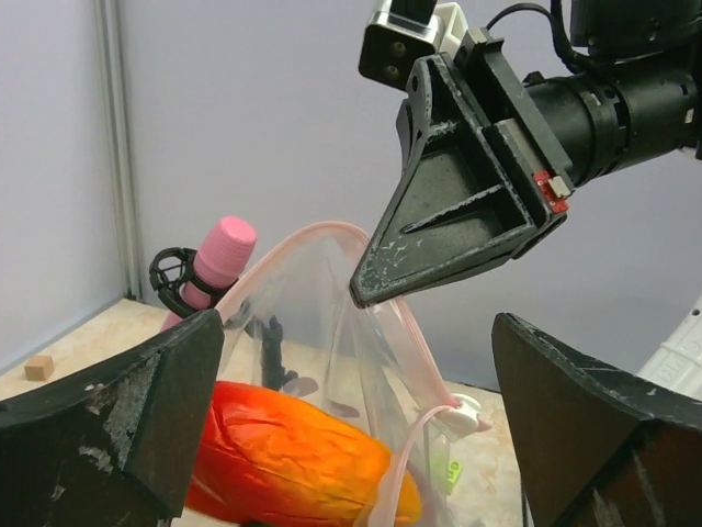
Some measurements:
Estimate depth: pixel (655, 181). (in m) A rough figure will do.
Close to 0.63 metres.
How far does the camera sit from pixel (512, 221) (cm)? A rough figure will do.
The camera is 21 centimetres from pixel (512, 221).
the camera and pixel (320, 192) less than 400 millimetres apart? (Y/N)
N.
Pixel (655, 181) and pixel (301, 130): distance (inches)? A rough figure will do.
Approximately 20 inches.
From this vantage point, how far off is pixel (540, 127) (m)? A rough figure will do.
0.21 metres.
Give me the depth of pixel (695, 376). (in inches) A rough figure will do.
That's 16 inches.
